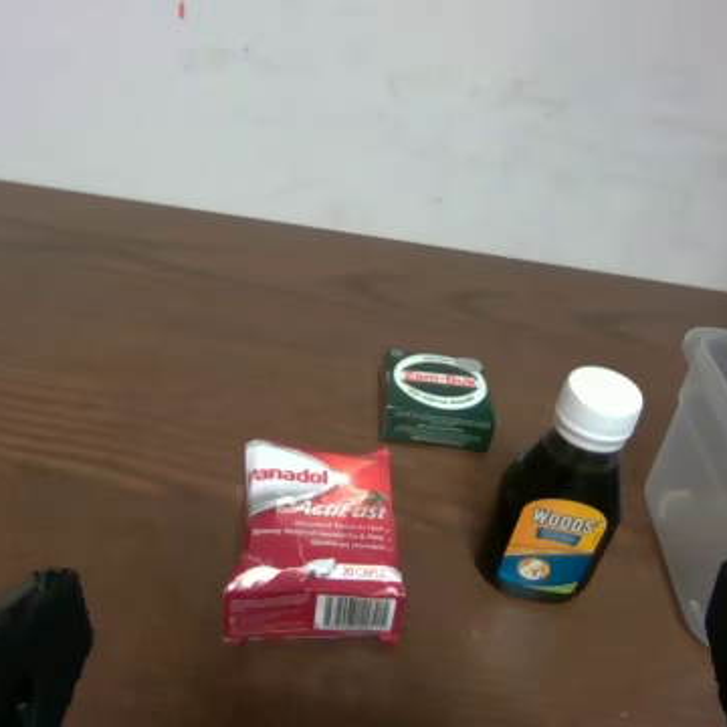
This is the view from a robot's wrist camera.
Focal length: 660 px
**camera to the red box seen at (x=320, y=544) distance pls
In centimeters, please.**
25.9 cm

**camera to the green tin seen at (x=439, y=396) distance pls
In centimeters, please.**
37.2 cm

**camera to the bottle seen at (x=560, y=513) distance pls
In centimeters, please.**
26.4 cm

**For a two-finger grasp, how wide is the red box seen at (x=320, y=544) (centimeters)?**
6.0 cm

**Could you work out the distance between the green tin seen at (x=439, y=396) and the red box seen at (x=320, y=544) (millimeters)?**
137 mm

